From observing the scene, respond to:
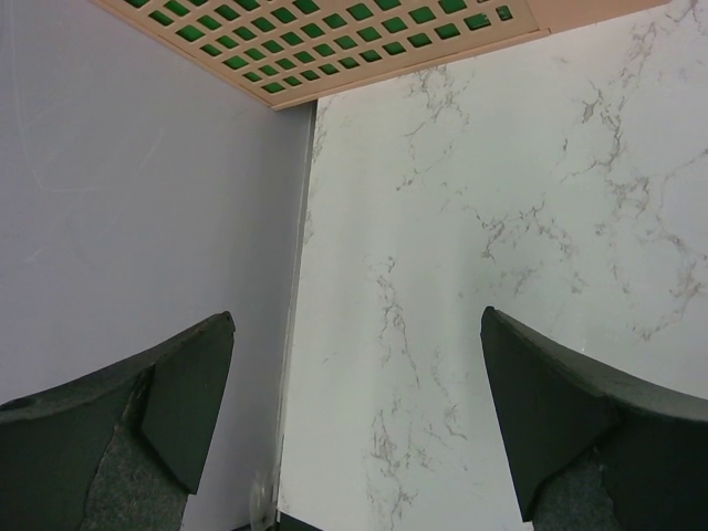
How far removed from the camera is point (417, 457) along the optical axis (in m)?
0.274

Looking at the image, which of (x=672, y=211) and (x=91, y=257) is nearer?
(x=672, y=211)

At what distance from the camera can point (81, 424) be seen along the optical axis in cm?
6.8

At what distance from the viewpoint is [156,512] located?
9.3cm

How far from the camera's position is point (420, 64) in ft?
1.044

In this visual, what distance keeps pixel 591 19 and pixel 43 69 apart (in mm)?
336

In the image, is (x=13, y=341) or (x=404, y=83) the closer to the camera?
(x=13, y=341)

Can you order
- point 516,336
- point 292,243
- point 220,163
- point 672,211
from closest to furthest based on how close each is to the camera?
point 516,336
point 672,211
point 220,163
point 292,243

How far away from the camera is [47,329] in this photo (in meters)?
0.267

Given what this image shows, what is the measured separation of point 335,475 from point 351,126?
0.269 metres

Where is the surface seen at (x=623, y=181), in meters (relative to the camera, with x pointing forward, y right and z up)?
(0.230, 0.141, 0.046)

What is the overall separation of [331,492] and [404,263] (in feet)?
0.565

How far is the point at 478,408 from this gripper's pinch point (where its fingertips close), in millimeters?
145

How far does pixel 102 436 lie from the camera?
74 mm

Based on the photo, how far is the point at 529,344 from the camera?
109 millimetres

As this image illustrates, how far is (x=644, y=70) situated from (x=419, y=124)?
13.9 cm

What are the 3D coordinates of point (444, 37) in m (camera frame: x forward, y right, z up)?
(0.289, 0.056, 0.155)

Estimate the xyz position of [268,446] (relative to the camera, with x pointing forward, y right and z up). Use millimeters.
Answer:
(397, -85, -165)

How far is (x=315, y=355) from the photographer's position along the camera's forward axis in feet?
1.111

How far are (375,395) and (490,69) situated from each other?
0.772 ft

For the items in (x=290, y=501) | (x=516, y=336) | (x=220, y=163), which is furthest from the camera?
(x=220, y=163)

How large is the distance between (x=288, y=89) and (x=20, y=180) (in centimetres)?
21.6

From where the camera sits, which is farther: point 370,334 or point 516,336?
point 370,334

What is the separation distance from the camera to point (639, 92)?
0.233m

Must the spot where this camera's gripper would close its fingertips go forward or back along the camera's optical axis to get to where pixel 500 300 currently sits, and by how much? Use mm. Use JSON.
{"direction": "forward", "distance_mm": 111}

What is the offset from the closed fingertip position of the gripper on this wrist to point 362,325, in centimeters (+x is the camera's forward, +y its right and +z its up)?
(16.8, 0.3, -2.4)

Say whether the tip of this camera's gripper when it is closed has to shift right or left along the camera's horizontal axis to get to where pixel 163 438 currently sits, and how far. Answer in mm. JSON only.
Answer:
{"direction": "left", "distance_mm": 42}
